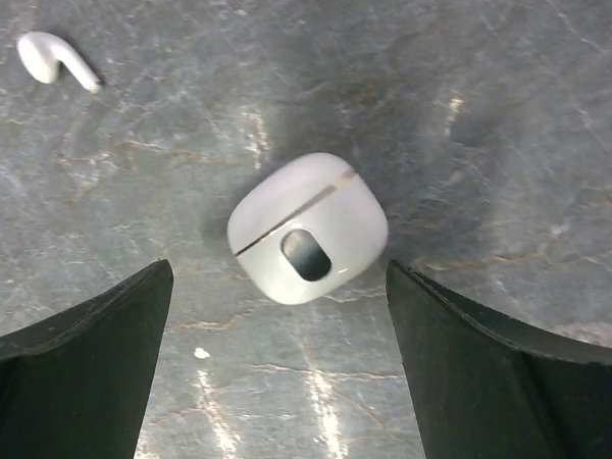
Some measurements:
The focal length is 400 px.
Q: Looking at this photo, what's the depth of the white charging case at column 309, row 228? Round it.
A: 5 in.
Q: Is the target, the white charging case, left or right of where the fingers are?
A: Right.
